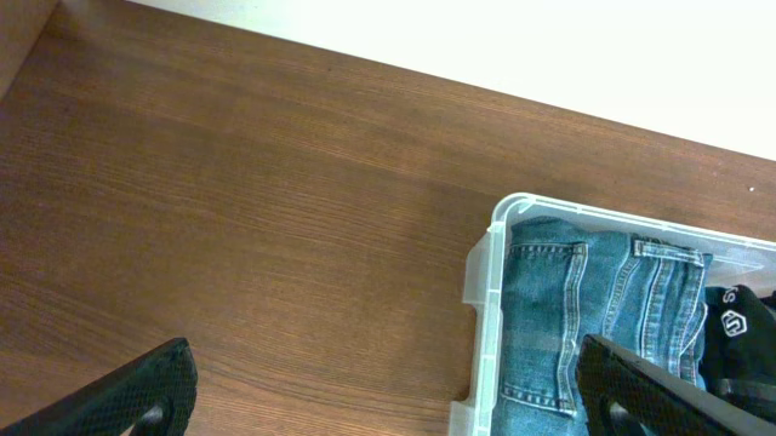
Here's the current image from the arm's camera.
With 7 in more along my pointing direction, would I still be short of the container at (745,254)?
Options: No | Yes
Yes
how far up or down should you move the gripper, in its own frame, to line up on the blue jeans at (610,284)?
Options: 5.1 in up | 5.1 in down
5.1 in down
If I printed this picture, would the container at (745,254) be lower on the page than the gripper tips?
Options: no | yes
no
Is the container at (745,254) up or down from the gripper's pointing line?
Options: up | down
down
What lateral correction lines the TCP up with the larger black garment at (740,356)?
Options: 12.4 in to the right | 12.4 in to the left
12.4 in to the right
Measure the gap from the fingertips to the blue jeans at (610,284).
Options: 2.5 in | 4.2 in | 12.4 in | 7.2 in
12.4 in
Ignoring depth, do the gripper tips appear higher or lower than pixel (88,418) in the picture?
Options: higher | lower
higher
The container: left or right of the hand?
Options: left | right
right
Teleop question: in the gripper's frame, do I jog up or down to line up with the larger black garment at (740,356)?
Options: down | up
down
